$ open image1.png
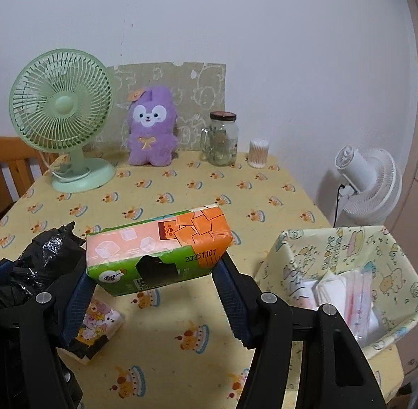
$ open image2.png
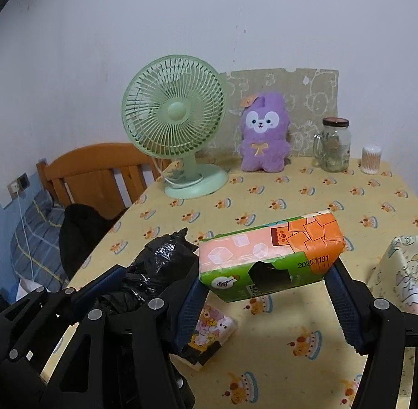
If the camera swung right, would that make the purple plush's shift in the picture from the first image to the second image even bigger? no
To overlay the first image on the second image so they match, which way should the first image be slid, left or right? right
